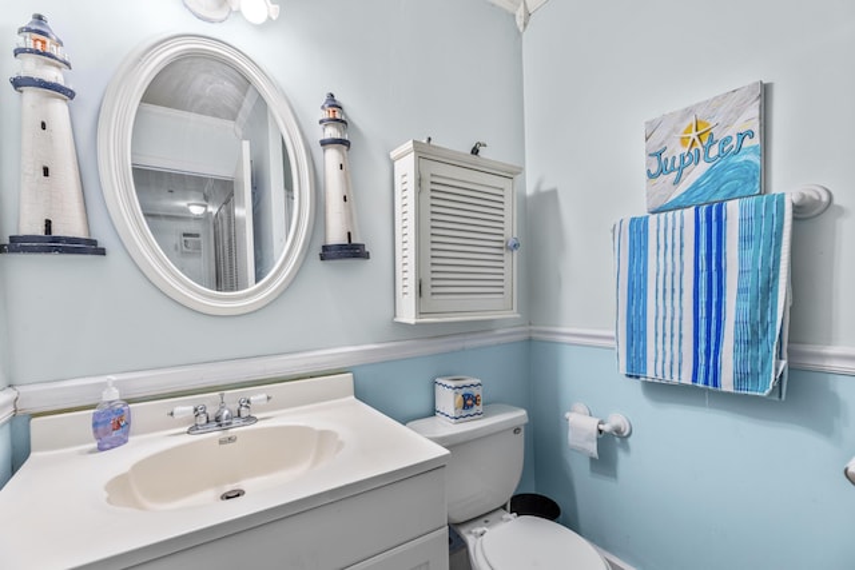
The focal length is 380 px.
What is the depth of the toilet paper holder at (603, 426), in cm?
135.2
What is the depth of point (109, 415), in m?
0.85
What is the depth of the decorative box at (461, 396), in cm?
132.6
